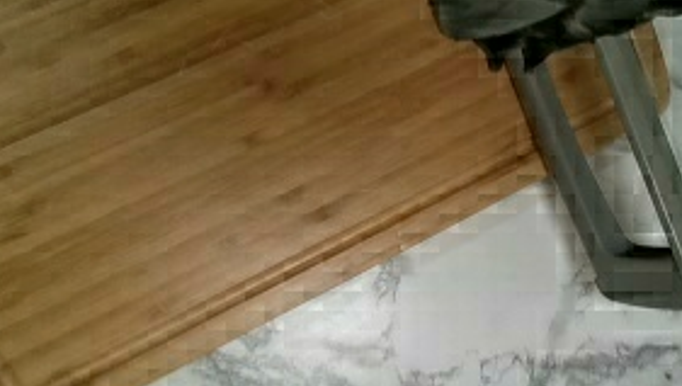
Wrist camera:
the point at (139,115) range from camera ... 39.3 centimetres.
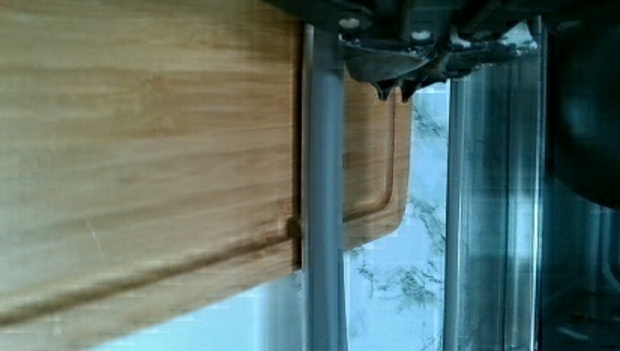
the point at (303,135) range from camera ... 19.1 centimetres.
